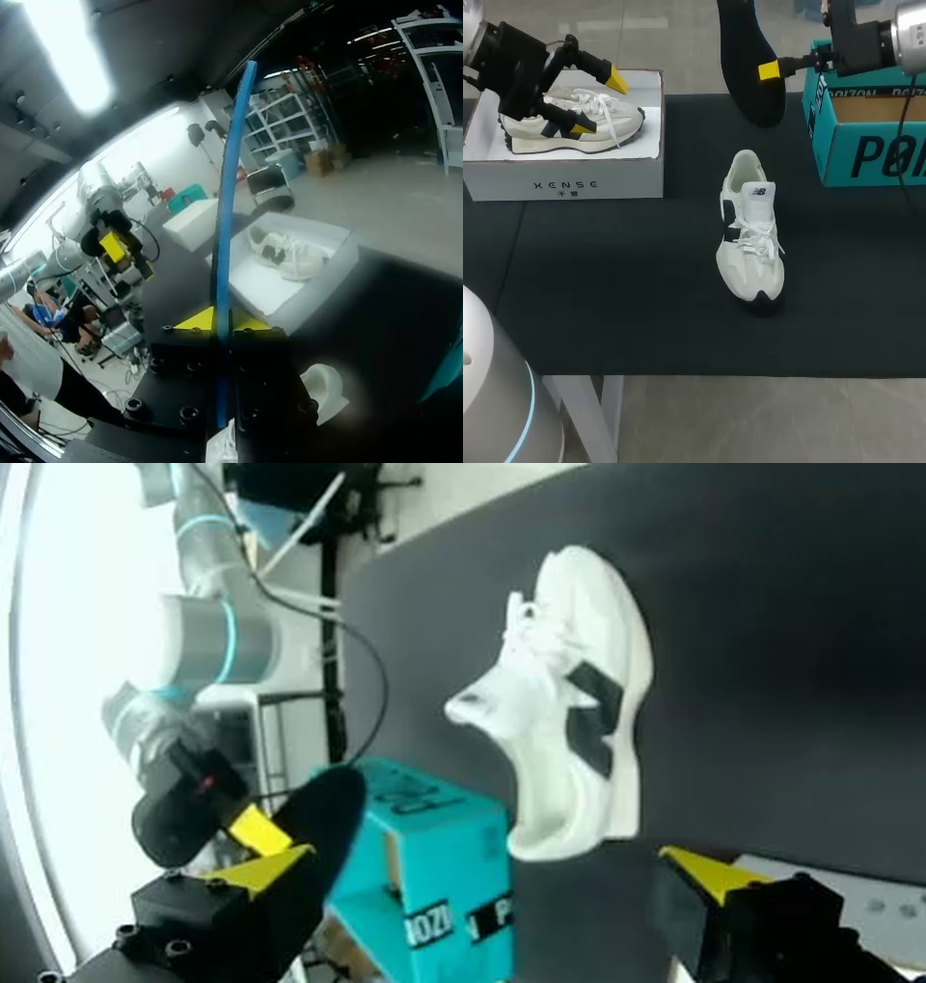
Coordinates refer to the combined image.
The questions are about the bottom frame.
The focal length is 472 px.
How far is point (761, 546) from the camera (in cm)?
31.6
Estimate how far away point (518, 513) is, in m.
0.55
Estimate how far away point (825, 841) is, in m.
0.28
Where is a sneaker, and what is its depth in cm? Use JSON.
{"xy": [568, 698], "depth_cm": 39.6}
